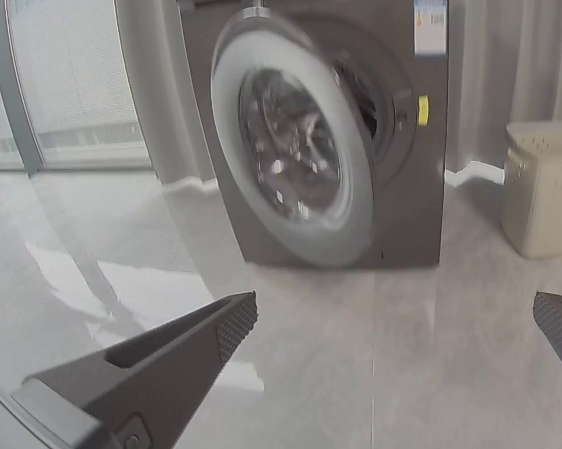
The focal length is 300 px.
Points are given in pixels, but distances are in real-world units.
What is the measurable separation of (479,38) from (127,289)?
1.528 m

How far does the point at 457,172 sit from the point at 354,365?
931 mm

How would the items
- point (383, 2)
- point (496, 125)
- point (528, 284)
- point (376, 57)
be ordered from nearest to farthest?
point (383, 2) → point (376, 57) → point (528, 284) → point (496, 125)

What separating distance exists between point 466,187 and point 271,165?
0.844 m

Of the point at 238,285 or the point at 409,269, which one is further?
the point at 238,285

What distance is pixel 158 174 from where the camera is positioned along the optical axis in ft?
5.076

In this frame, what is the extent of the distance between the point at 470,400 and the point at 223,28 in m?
0.928

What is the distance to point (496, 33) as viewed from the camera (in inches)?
29.86

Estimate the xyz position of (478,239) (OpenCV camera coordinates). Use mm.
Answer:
(614, 77, 839)

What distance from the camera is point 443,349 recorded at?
24.54 inches

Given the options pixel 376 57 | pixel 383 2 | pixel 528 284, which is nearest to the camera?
pixel 383 2

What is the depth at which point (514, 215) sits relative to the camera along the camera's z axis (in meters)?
0.716

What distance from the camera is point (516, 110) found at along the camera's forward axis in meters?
0.878

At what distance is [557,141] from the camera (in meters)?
0.661

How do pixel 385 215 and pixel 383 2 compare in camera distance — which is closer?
pixel 383 2

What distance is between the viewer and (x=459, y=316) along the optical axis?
2.196 ft

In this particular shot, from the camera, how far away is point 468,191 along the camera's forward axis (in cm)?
104.9

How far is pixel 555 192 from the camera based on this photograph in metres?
0.550

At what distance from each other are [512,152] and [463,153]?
467 mm

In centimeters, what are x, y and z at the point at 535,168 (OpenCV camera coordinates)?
(60.7, -10.9, 54.9)

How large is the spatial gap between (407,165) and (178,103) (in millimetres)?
1072

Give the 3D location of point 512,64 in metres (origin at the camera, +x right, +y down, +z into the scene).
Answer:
(0.845, -0.581, 0.787)

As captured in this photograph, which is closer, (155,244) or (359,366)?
(359,366)
